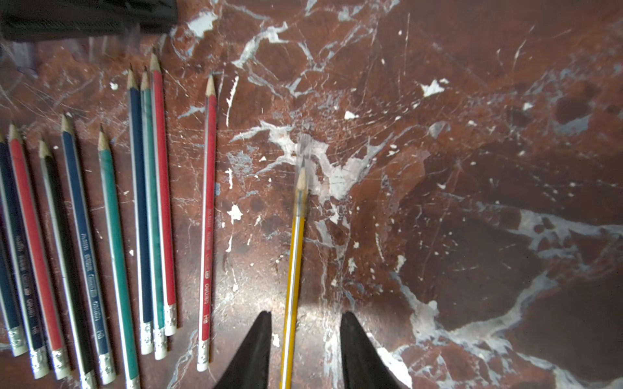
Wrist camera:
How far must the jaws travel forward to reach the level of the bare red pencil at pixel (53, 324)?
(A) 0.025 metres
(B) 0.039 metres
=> B
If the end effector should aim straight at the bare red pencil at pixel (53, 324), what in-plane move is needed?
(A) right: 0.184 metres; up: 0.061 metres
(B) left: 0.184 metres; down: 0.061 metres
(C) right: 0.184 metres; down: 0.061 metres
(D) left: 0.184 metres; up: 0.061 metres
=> B
